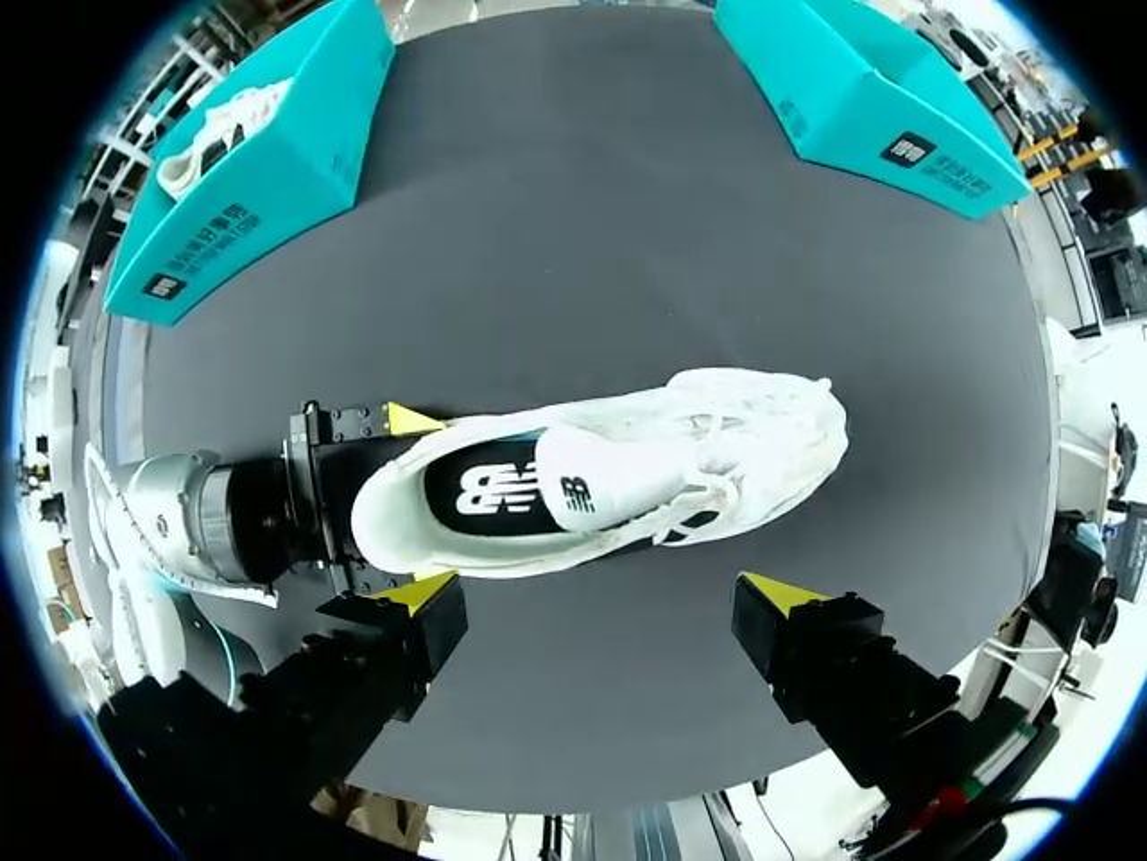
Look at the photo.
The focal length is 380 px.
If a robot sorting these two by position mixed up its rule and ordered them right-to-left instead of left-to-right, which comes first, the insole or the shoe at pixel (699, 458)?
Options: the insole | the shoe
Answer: the shoe
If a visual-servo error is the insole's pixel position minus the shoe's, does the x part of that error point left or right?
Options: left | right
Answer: left
